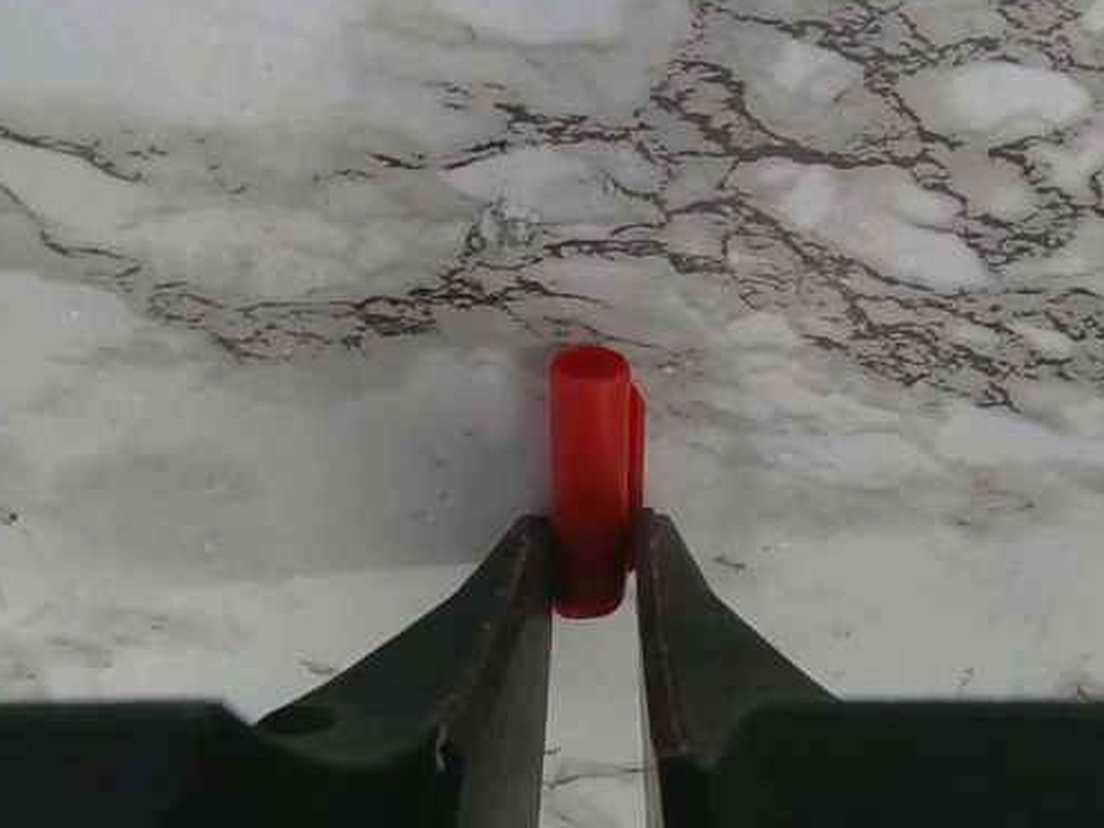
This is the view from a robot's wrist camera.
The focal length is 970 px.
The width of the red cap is 0.014 m.
